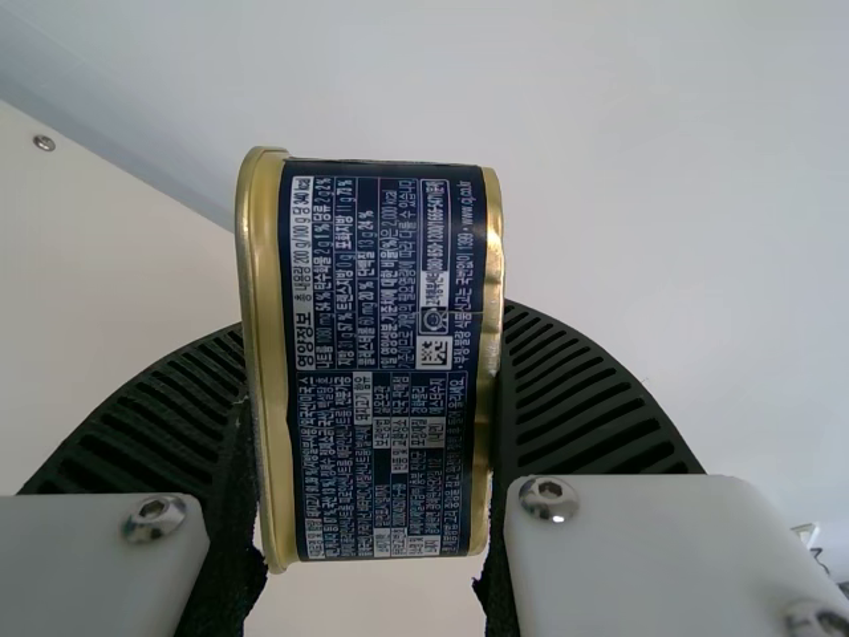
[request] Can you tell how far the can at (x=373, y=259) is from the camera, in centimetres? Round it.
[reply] That's 9 centimetres.
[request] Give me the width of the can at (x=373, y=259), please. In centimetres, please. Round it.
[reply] About 5 centimetres, judging by the image.
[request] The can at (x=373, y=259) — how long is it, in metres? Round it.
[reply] Probably 0.08 metres.
